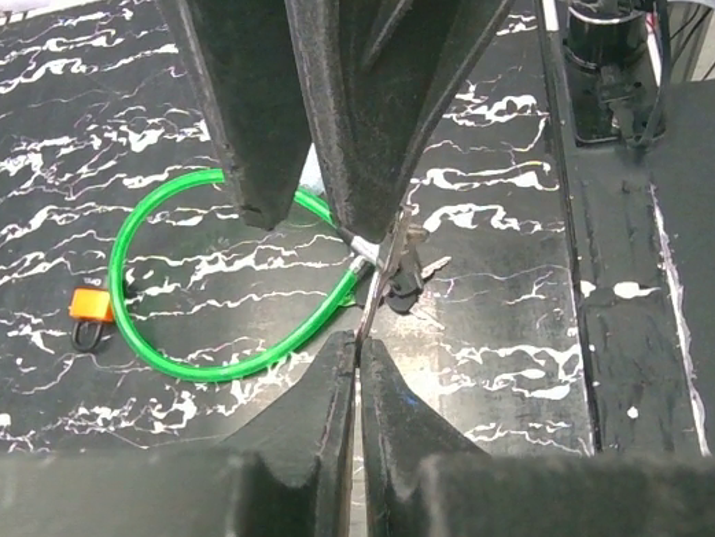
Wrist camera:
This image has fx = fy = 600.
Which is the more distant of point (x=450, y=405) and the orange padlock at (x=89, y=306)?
That's the orange padlock at (x=89, y=306).
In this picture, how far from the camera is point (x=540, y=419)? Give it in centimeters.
It's roughly 41.5 cm from the lens.
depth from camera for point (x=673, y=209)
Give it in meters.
It's 0.448 m away.
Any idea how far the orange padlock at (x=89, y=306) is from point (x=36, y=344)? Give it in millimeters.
Just about 76 mm.
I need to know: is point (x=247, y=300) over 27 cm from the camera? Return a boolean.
True
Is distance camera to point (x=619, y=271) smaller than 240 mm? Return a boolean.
False
